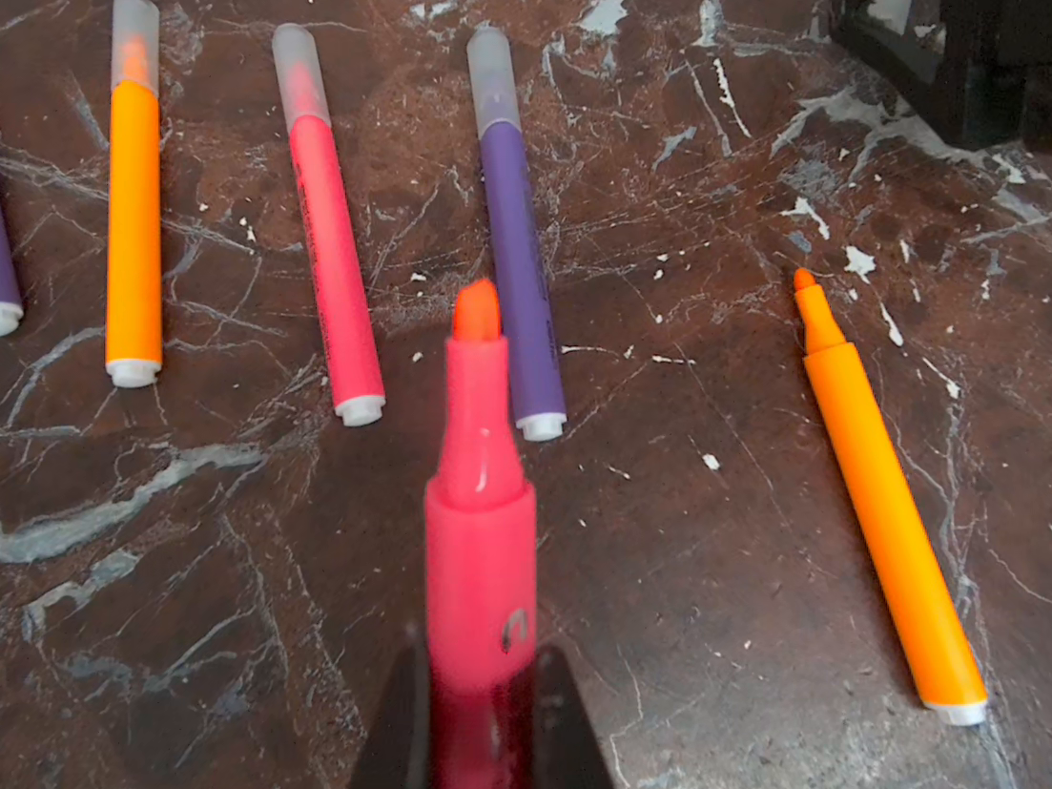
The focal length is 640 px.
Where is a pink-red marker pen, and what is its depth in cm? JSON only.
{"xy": [479, 493], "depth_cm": 7.3}
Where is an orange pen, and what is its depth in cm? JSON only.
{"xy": [937, 648], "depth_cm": 17.1}
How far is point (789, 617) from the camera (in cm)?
18.5
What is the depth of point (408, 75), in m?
0.238
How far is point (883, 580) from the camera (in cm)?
18.1
